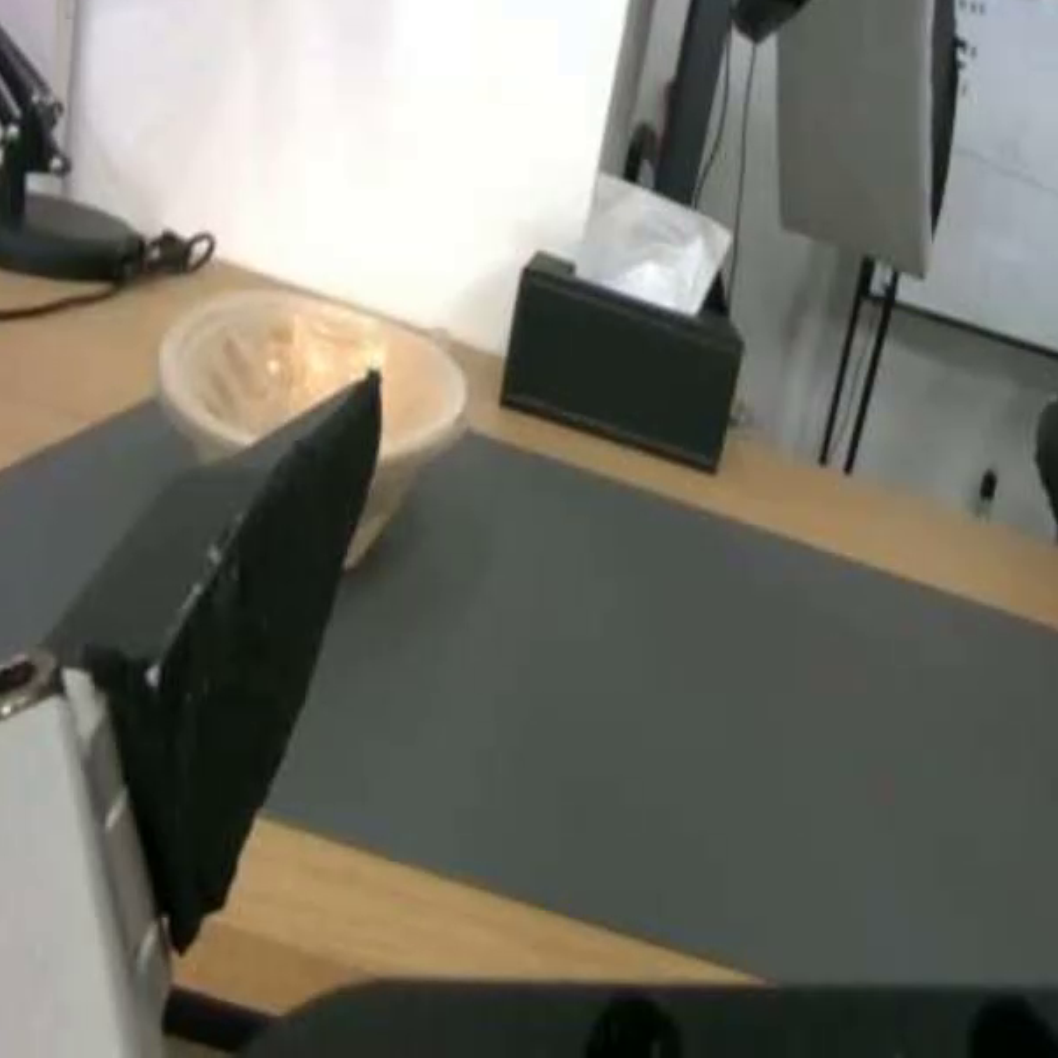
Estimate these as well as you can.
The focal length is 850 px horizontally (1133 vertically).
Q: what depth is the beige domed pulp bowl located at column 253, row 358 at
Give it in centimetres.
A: About 47.5 cm from the camera.
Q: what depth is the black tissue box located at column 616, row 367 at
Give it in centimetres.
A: About 71.7 cm from the camera.
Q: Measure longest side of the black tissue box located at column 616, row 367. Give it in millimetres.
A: 191 mm or so.
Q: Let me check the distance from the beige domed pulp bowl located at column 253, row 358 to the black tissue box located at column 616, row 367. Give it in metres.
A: ~0.313 m
